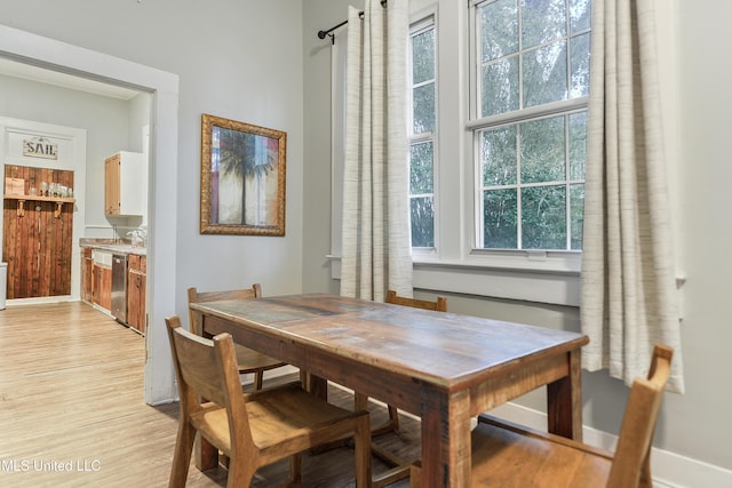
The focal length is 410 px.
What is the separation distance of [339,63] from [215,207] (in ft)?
4.75

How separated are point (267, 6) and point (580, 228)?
284 cm

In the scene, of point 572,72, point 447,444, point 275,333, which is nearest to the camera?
point 447,444

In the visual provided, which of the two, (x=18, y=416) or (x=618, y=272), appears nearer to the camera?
(x=618, y=272)

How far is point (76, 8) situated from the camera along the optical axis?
7.77ft

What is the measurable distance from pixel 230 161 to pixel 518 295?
7.13 feet

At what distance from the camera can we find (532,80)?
2.22m

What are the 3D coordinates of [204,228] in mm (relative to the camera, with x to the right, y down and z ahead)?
(-1130, -112, 2879)

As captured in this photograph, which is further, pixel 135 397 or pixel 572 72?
pixel 135 397

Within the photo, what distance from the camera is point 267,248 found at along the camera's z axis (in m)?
3.27

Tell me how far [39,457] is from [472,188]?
260 centimetres

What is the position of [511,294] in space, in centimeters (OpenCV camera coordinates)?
(77, 27, 218)

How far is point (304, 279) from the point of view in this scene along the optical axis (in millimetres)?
3479

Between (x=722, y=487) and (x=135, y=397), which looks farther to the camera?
(x=135, y=397)

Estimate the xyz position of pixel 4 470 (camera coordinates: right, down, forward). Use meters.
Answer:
(-1.61, 1.01, 1.83)

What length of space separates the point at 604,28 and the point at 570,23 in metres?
0.35

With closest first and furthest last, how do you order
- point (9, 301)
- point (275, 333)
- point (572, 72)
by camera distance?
point (275, 333) < point (572, 72) < point (9, 301)

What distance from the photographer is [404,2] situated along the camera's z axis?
2613mm

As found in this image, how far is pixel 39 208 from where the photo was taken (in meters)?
6.27

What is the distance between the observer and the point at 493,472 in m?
1.03

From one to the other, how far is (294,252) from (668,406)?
8.59 ft

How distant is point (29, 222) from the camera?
6188mm

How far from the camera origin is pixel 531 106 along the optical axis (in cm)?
220
